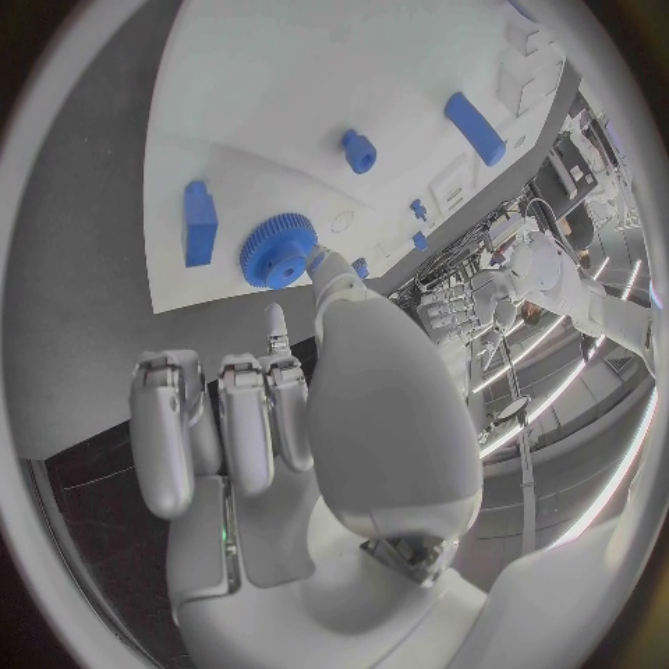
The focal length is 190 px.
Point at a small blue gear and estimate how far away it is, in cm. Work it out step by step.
Location: (275, 254)
Edges: (248, 281), (308, 221)
Size in the image = sqrt((308 - 248)**2 + (281 - 221)**2) = 85 px
True size ~ 5.5 cm
Distance = focal length * true size / size in the image = 190 * 5.5 / 85 = 12.3 cm
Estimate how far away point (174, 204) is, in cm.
6.2
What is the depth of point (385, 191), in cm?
13.6
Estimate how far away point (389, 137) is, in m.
0.083
